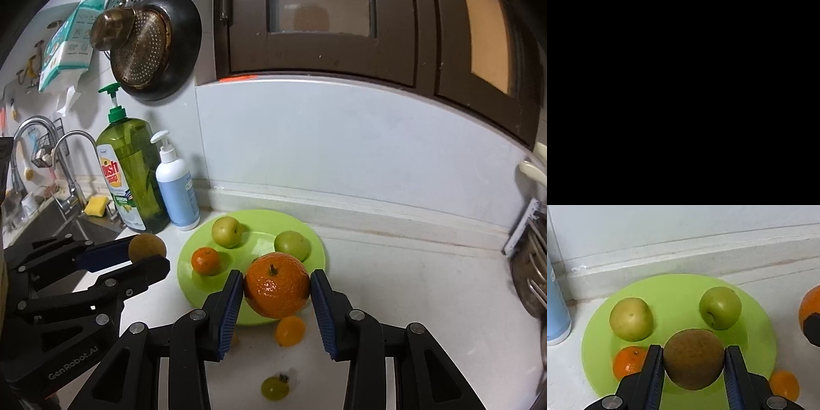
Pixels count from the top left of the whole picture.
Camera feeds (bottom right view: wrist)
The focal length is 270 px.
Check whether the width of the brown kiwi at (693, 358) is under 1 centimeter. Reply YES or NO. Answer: NO.
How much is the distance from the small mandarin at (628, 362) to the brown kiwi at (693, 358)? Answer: 15.4 centimeters.
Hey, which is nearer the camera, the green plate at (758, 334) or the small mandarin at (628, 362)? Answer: The small mandarin.
